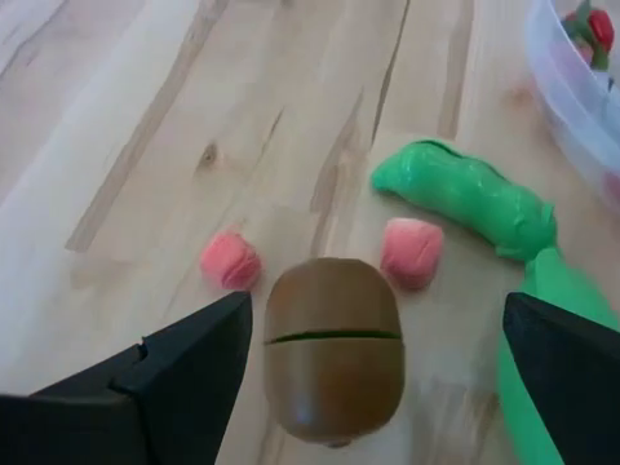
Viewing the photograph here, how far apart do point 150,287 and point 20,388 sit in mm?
72

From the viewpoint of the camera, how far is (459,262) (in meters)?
0.224

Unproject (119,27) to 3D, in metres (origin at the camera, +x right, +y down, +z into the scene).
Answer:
(-0.150, -0.162, 0.342)

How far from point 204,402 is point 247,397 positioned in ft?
0.416

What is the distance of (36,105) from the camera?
0.299 m

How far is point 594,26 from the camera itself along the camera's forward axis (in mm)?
232

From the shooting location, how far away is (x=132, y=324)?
220 millimetres

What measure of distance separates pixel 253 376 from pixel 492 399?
0.114 m

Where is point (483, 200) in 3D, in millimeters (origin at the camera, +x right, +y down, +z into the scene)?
(84, -15, 196)

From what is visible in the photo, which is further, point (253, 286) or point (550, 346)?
point (253, 286)

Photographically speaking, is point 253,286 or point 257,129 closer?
point 253,286

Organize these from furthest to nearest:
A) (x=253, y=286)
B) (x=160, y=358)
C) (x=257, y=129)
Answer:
(x=257, y=129), (x=253, y=286), (x=160, y=358)

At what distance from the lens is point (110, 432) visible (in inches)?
2.11

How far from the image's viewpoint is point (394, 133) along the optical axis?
28.3cm

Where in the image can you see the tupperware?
[610, 155]

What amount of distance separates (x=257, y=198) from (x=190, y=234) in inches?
1.75

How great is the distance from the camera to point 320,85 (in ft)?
1.006

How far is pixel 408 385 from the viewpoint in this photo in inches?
7.72
